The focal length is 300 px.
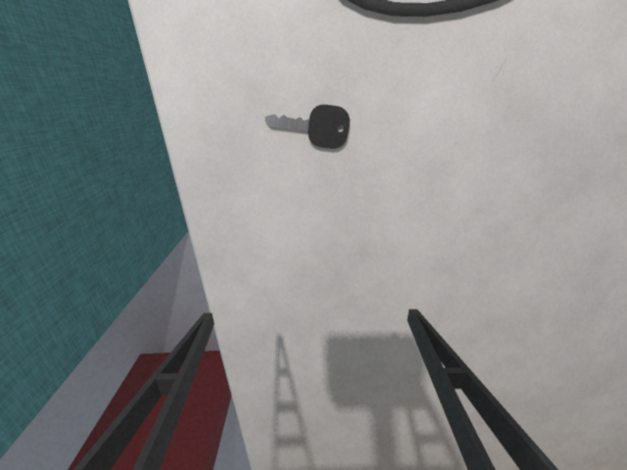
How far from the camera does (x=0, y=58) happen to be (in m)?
0.430

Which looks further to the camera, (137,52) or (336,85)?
(137,52)

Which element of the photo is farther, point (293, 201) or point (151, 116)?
point (151, 116)

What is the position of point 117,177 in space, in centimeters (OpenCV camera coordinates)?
(-44.5, -13.0, 67.3)

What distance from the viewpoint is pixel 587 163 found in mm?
184

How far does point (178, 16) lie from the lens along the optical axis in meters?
0.148

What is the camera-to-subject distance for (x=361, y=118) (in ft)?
0.560

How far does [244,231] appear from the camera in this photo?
20.2cm

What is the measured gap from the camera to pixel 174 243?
0.933 meters

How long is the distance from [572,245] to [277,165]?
213 mm

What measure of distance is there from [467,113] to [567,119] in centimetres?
5.9

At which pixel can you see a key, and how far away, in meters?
[318,125], 0.169 meters

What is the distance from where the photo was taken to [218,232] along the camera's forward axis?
0.202 m

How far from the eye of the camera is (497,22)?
151 millimetres

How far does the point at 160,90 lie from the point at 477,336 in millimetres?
289

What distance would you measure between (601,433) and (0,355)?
745 mm

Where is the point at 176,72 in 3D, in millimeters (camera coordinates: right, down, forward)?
(-73, -87, 159)

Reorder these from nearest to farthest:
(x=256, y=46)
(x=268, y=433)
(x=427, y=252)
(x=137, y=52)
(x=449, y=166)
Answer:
(x=256, y=46) → (x=449, y=166) → (x=427, y=252) → (x=268, y=433) → (x=137, y=52)
